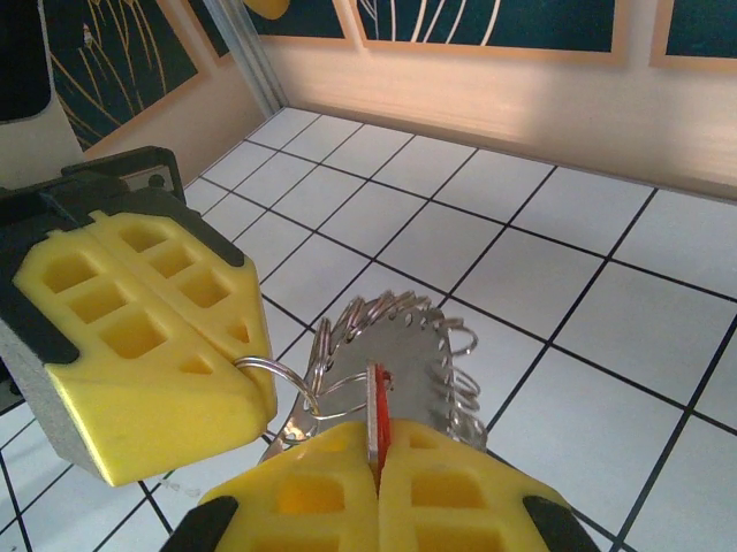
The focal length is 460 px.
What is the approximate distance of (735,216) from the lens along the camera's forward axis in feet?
1.244

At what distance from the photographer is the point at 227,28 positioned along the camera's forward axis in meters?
0.726

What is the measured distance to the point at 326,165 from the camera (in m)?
0.636

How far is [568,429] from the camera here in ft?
1.039

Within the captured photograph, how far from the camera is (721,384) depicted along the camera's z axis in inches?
11.94

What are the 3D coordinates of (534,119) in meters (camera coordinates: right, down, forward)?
(0.182, -0.176, 0.493)

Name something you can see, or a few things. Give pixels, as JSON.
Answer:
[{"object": "key", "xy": [378, 408]}, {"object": "keyring", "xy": [432, 345]}]

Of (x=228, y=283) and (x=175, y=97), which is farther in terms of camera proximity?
(x=175, y=97)

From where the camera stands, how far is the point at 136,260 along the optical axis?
10.7cm

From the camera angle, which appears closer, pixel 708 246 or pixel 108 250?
pixel 108 250

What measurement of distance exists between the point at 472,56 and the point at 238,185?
0.370m

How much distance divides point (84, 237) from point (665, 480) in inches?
13.14

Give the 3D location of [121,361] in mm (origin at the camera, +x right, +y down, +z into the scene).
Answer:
(-48, 16, 87)

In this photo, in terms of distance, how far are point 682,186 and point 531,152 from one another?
0.516ft

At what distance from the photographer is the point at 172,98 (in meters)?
0.719

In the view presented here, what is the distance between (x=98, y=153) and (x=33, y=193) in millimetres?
661

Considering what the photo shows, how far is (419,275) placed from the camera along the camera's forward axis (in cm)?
45.2

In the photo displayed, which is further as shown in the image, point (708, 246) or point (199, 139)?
point (199, 139)
